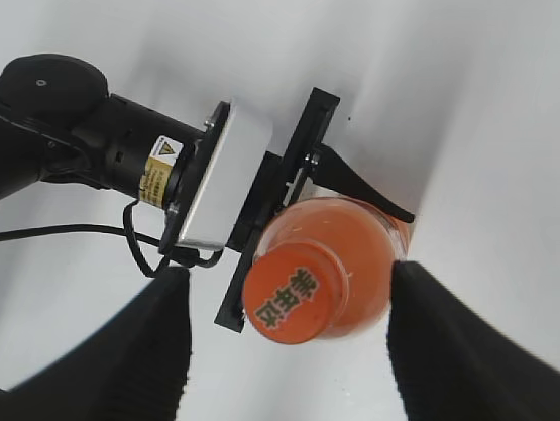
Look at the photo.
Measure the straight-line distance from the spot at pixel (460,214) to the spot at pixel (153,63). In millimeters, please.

315 millimeters

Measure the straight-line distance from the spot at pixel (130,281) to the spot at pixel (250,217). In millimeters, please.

201 millimeters

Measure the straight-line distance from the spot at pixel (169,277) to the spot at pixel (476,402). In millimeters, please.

67 millimeters

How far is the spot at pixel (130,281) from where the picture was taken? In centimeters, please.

48.7 centimeters

